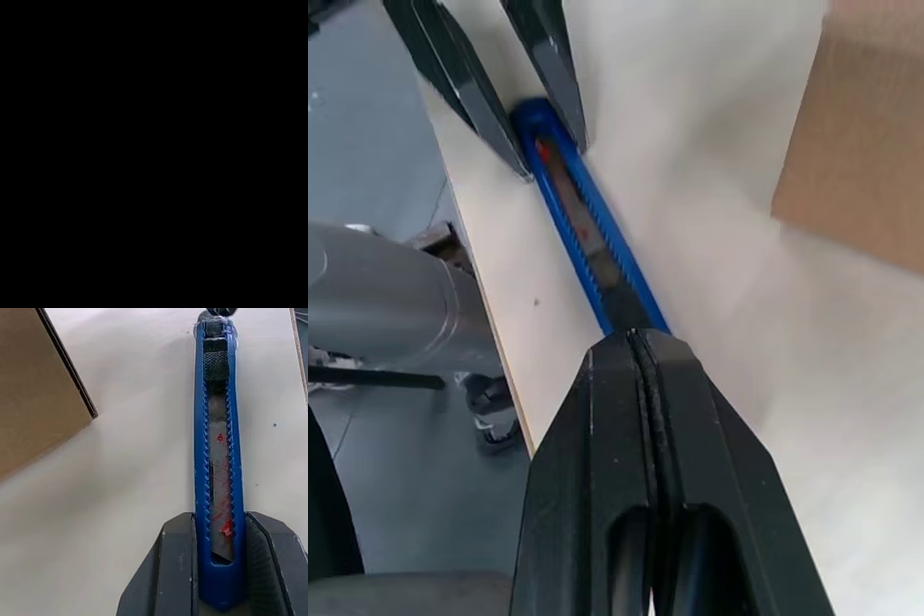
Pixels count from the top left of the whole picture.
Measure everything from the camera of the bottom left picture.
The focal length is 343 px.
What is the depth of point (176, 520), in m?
0.091
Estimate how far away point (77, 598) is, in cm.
9.6
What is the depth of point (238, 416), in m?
0.127
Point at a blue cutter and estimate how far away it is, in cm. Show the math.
Position in the image: (217, 460)
Edges: (194, 454), (240, 452)
Size in the image = √((240 - 194)² + (454 - 452)²) = 46 px
Actual size ≈ 1.4 cm
Distance from the camera = focal length · actual size / size in the image = 343 · 1.4 / 46 = 10.4 cm
